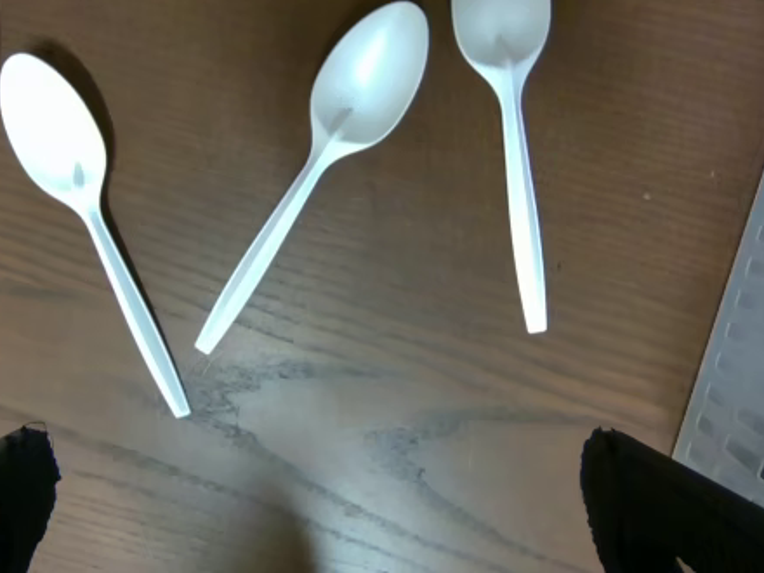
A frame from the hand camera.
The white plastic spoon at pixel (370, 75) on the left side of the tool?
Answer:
No.
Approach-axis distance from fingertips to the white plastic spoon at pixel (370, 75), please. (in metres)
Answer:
Approximately 0.159 metres.
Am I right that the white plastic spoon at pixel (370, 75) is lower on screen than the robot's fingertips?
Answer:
No.
